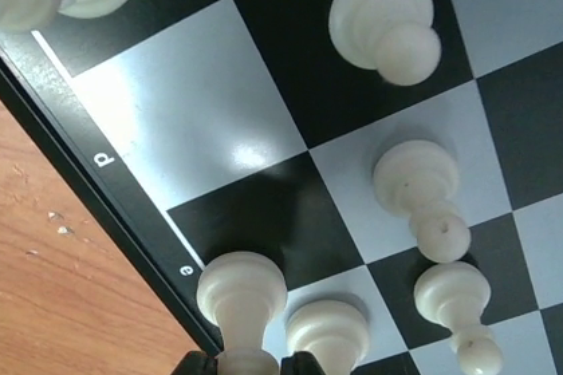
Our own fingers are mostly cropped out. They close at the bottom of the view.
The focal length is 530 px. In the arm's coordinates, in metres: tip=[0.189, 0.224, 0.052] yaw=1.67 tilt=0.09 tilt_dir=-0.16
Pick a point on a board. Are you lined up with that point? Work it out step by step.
Board: at (213, 121)
Going straight down, the gripper lands at: (252, 371)
Error right in the image ≈ -0.007 m
Error up in the image ≈ 0.039 m
Image right, in the arm's axes = (cos(yaw), sin(yaw)) = (cos(1.67), sin(1.67)) = (-0.099, 0.995)
Image up, in the arm's axes = (-sin(yaw), cos(yaw)) = (-0.995, -0.099)
Move = error right × image right + error up × image up = -0.007 × (-0.099, 0.995) + 0.039 × (-0.995, -0.099) = (-0.038, -0.011) m
Goal = tip + move = (0.189, 0.224) + (-0.038, -0.011) = (0.151, 0.213) m
Distance to move = √((-0.038)² + (-0.011)²) = 0.040 m
Lined up (within 0.02 m)? 0.040 ≥ 0.02, so no
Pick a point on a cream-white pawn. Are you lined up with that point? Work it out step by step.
Cream-white pawn: at (452, 292)
Going straight down, the gripper lands at: (252, 371)
Error right in the image ≈ 0.041 m
Error up in the image ≈ 0.001 m
Image right, in the arm's axes = (cos(yaw), sin(yaw)) = (cos(1.67), sin(1.67)) = (-0.099, 0.995)
Image up, in the arm's axes = (-sin(yaw), cos(yaw)) = (-0.995, -0.099)
Move = error right × image right + error up × image up = 0.041 × (-0.099, 0.995) + 0.001 × (-0.995, -0.099) = (-0.005, 0.041) m
Goal = tip + move = (0.189, 0.224) + (-0.005, 0.041) = (0.184, 0.265) m
Distance to move = √((-0.005)² + 0.041²) = 0.041 m
Lined up (within 0.02 m)? 0.041 ≥ 0.02, so no
